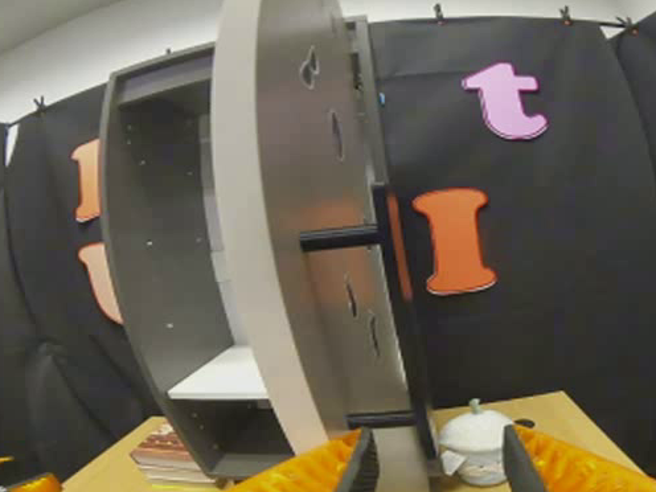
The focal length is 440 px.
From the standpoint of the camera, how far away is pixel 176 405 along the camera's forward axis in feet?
1.877

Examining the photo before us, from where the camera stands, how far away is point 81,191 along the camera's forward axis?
0.925 m

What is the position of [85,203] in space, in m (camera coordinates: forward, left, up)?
(0.925, 0.619, 0.127)

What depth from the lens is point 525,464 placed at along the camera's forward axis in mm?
94

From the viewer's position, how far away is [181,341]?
63.2cm

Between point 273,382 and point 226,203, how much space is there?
0.067 m

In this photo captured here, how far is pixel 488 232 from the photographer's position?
94.8 centimetres

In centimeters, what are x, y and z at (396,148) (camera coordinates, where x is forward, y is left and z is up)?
(98.4, -15.7, 26.8)

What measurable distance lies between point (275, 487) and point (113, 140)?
53.5 cm

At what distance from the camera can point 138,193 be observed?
0.558 m

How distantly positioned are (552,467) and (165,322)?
1.970ft

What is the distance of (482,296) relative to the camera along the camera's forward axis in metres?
0.958

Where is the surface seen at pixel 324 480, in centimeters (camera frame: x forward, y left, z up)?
(10.3, 0.5, -7.5)

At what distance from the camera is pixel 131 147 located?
0.538 m

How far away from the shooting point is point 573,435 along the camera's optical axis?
0.631m
